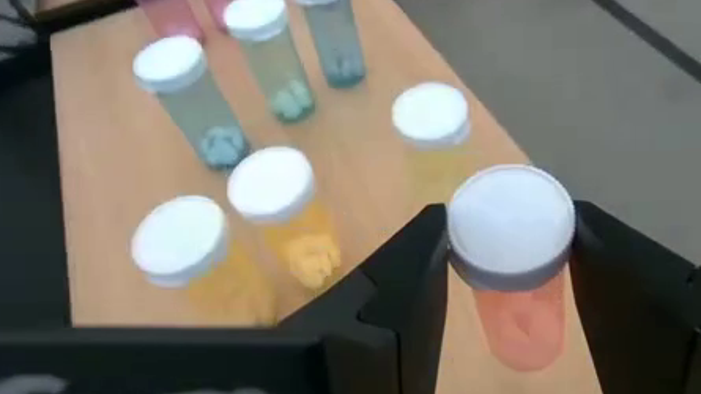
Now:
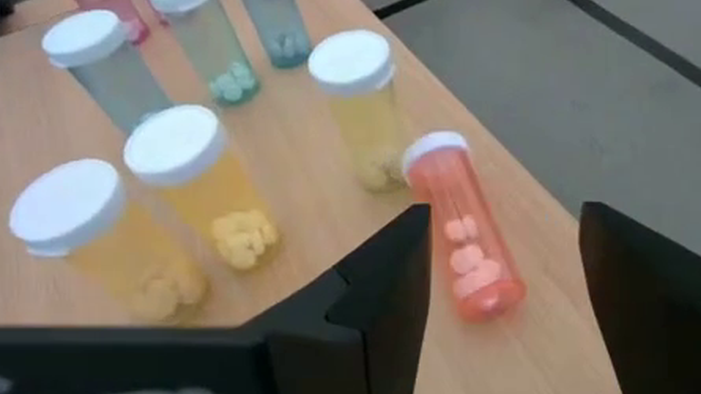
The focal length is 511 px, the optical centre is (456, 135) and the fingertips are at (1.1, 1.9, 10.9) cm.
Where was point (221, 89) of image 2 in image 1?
[281, 106]
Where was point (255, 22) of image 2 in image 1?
[318, 47]
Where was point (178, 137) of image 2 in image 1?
[276, 182]
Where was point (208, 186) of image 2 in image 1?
[298, 223]
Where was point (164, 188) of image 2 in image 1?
[264, 226]
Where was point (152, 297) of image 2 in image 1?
[233, 312]
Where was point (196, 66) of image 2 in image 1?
[261, 86]
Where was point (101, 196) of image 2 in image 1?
[211, 235]
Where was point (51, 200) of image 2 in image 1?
[169, 237]
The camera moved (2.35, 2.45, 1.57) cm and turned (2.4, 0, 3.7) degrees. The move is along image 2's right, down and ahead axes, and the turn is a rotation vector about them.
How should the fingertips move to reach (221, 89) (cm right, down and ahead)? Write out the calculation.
In image 1: (281, 106)
Lens distortion: small
Corrected for the turn = (281, 106) rotated by (-2.4, 0, -3.7) degrees = (280, 139)
Shift in x = 280 - 221 = 59 px
Pixels from centre = 280 - 456 = -176 px
Depth = (focal length × move right - pixels from centre × move ahead) / shift = (511 × 2.35 - (-176) × 1.57) / 59 = (1200.85 - (-276.32)) / 59 = 1477.17 / 59 = 25.0 cm
Right of the camera = (x - centre x) × depth / focal length = (221 - 456) × 25.0 / 511 = -11.5 cm
Down from the camera = (y - centre y) × depth / focal length = (89 - 135) × 25.0 / 511 = -2.3 cm
Offset = (right, down, depth) - fingertips = (-11.5, -2.3, 25.0) - (1.1, 1.9, 10.9) = (-12.6, -4.2, 14.1) cm
Is that point where the fingertips would close? no
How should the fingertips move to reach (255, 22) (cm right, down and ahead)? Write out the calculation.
In image 1: (318, 47)
Lens distortion: small
Corrected for the turn = (318, 47) rotated by (-2.4, 0, -3.7) degrees = (314, 78)
Shift in x = 314 - 255 = 59 px
Pixels from centre = 314 - 456 = -142 px
Depth = (focal length × move right - pixels from centre × move ahead) / shift = (511 × 2.35 - (-142) × 1.57) / 59 = (1200.85 - (-222.94)) / 59 = 1423.79 / 59 = 24.1 cm
Right of the camera = (x - centre x) × depth / focal length = (255 - 456) × 24.1 / 511 = -9.5 cm
Down from the camera = (y - centre y) × depth / focal length = (22 - 135) × 24.1 / 511 = -5.3 cm
Offset = (right, down, depth) - fingertips = (-9.5, -5.3, 24.1) - (1.1, 1.9, 10.9) = (-10.6, -7.2, 13.2) cm
Is that point where the fingertips would close? no
